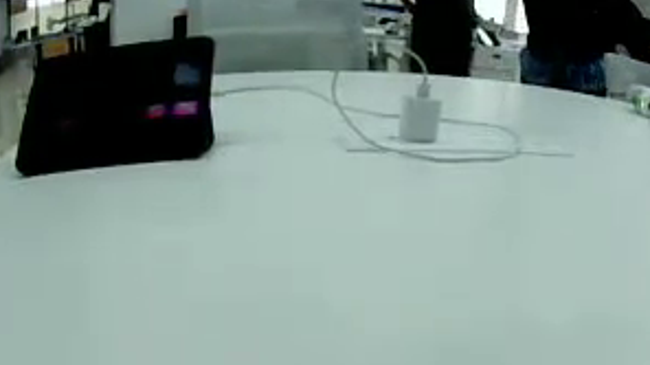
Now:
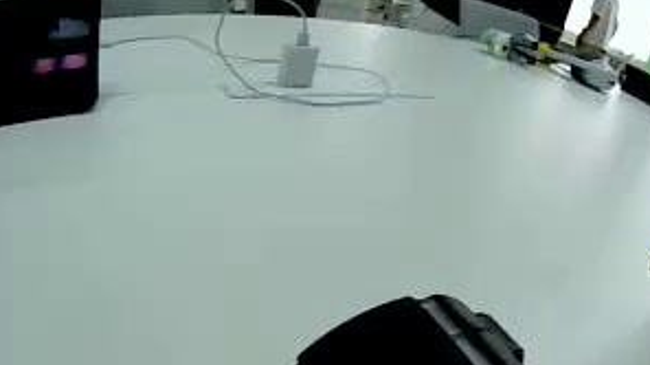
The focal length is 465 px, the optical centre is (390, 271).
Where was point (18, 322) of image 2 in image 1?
[71, 350]
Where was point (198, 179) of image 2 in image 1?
[292, 230]
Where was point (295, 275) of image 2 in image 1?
[367, 340]
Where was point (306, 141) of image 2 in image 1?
[419, 197]
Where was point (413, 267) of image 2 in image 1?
[511, 340]
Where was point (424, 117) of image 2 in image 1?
[556, 175]
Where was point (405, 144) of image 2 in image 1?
[530, 202]
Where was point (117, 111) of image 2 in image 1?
[230, 158]
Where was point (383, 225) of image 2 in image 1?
[485, 290]
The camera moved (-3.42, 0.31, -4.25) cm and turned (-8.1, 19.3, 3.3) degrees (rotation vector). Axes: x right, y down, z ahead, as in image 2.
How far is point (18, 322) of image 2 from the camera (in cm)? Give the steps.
Same point in image 1: (71, 350)
Lens distortion: too large to triangulate
Depth ≈ 18.4 cm
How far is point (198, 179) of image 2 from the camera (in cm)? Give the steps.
Same point in image 1: (292, 230)
Lens distortion: too large to triangulate
Depth ≈ 32.8 cm
